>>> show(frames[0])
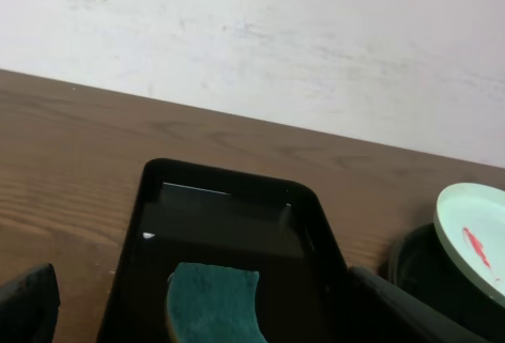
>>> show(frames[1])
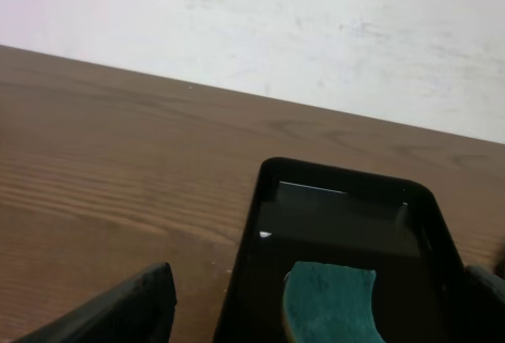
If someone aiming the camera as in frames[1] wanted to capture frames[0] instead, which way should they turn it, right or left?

Right.

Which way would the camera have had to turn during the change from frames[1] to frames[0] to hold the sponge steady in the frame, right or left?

Left.

